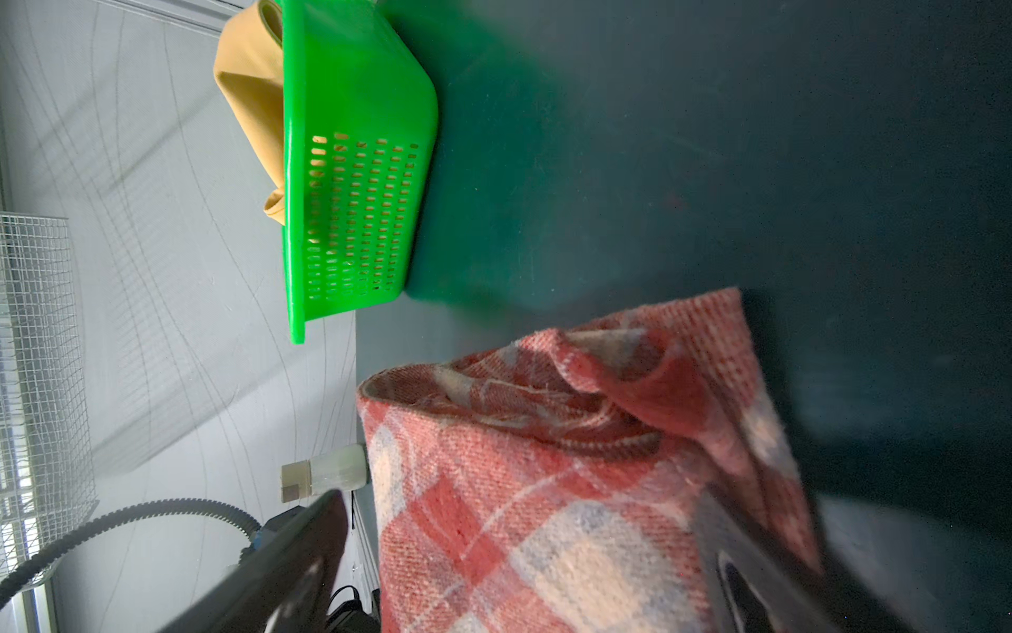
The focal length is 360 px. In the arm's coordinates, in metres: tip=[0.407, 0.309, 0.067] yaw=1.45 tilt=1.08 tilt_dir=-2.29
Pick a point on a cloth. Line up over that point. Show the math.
Cloth: pixel (553, 504)
Spot straight below the gripper: (595, 481)
Error right in the image ≈ -0.018 m
Error up in the image ≈ -0.012 m
Image right, in the arm's axes = (cos(yaw), sin(yaw)) = (cos(1.45), sin(1.45)) = (0.121, 0.993)
Image up, in the arm's axes = (-sin(yaw), cos(yaw)) = (-0.993, 0.121)
Move = error right * image right + error up * image up = -0.018 * (0.121, 0.993) + (-0.012) * (-0.993, 0.121) = (0.010, -0.019) m
New position = tip + move = (0.407, 0.309) + (0.010, -0.019) = (0.417, 0.290) m
Distance to move = sqrt(0.010^2 + (-0.019)^2) = 0.021 m
Lined up already (within 0.02 m)? 0.021 >= 0.02, so no
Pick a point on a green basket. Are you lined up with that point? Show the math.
Green basket: pixel (360, 93)
Spot straight below the gripper: (595, 481)
Error right in the image ≈ -0.151 m
Error up in the image ≈ 0.181 m
Image right, in the arm's axes = (cos(yaw), sin(yaw)) = (cos(1.45), sin(1.45)) = (0.121, 0.993)
Image up, in the arm's axes = (-sin(yaw), cos(yaw)) = (-0.993, 0.121)
Move = error right * image right + error up * image up = -0.151 * (0.121, 0.993) + 0.181 * (-0.993, 0.121) = (-0.198, -0.128) m
New position = tip + move = (0.407, 0.309) + (-0.198, -0.128) = (0.209, 0.181) m
Distance to move = sqrt((-0.198)^2 + (-0.128)^2) = 0.236 m
Lined up (within 0.02 m)? 0.236 >= 0.02, so no
